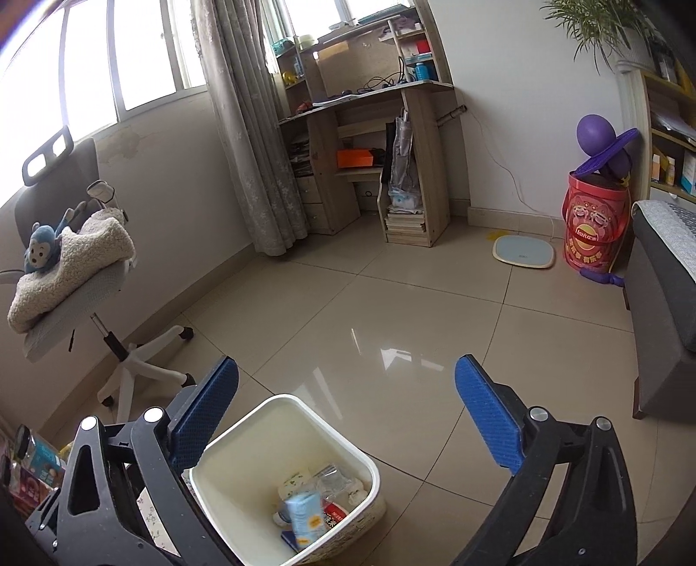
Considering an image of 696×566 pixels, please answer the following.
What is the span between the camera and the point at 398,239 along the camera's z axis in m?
1.247

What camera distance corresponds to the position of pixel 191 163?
1128mm

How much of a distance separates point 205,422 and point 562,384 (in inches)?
28.79

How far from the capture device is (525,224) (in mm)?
1034

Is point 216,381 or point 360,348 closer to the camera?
point 216,381

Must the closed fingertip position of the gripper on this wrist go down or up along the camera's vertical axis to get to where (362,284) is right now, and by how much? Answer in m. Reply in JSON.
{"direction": "up", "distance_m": 0.040}

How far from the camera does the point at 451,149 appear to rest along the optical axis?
1.118m

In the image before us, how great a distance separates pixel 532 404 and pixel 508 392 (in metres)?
0.592

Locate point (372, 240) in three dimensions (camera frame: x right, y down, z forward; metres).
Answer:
(0.120, -0.223, 1.344)

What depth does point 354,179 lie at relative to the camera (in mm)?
1479

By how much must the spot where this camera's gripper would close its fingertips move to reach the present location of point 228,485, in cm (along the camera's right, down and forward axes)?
(-19.8, 29.3, 18.7)

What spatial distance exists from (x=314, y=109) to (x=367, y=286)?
2.761 feet

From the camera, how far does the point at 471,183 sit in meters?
1.117

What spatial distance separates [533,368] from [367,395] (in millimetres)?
442

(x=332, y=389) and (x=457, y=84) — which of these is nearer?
(x=332, y=389)

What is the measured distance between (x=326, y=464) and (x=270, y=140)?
4.410 ft

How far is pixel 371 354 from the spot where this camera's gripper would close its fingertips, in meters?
0.650

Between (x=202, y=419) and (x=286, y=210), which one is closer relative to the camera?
(x=202, y=419)

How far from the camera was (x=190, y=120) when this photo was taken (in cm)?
104.5

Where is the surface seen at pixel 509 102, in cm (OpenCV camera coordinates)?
(66.9, -76.1, 77.1)

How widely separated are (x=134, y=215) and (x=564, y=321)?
1781 mm

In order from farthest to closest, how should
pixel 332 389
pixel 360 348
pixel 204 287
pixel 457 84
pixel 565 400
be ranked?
pixel 204 287
pixel 457 84
pixel 360 348
pixel 332 389
pixel 565 400

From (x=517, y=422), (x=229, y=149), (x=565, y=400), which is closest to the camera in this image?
(x=517, y=422)

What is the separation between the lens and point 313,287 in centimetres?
111.8

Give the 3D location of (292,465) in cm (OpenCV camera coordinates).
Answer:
(-10.3, 33.1, 40.6)

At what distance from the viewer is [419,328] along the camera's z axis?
2.581ft

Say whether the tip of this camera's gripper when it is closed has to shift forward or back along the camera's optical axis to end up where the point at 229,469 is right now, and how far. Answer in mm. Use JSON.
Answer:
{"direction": "forward", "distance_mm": 193}
